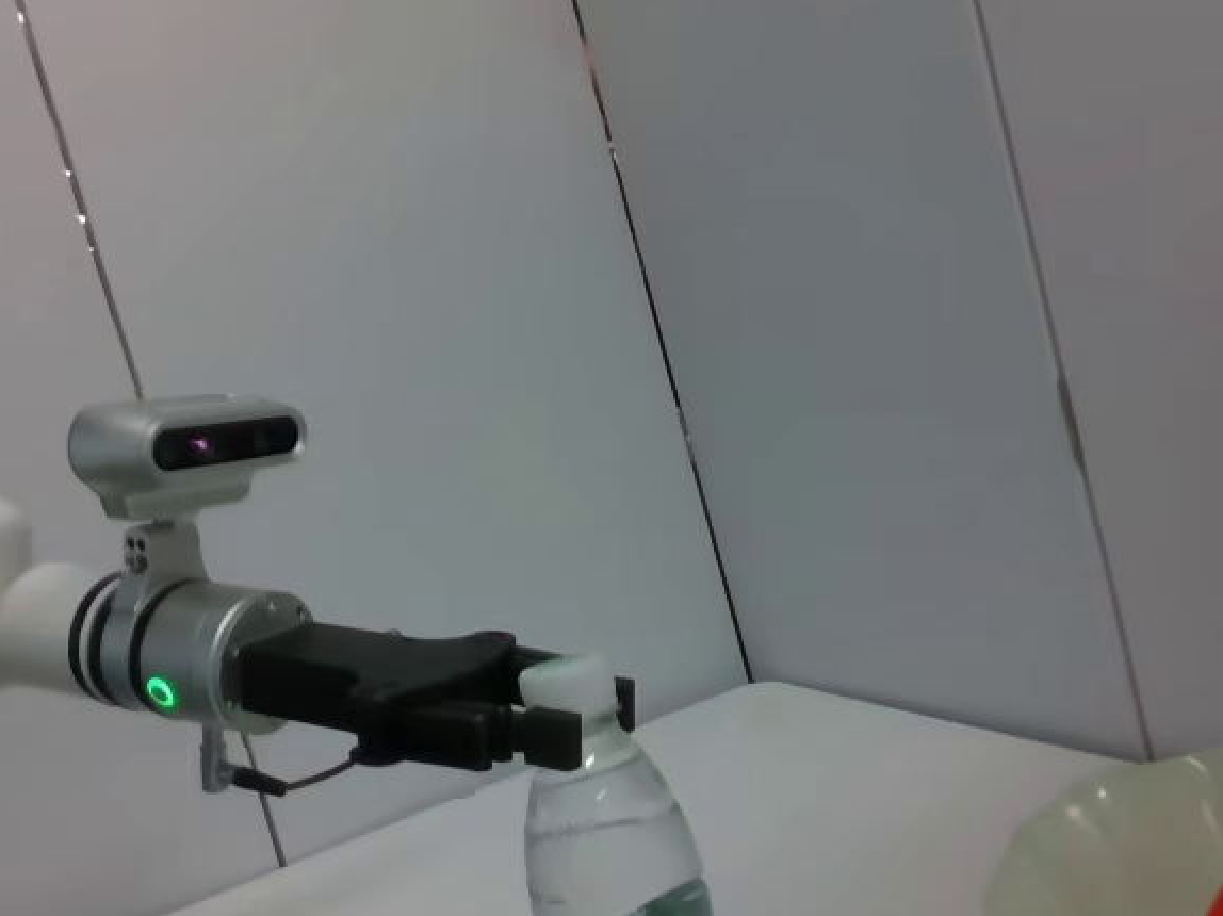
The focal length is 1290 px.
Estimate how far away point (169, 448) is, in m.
0.510
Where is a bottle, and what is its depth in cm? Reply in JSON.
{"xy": [612, 859], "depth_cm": 42.6}
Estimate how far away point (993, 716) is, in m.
0.810
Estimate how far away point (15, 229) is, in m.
0.840
